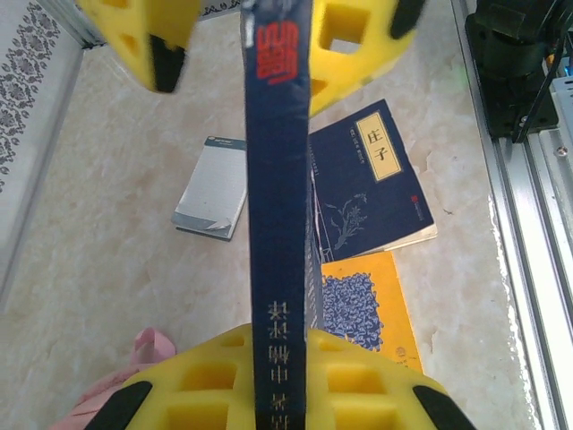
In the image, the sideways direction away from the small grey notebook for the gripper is right.
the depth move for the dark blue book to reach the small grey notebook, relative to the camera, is farther
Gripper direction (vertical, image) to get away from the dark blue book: down.
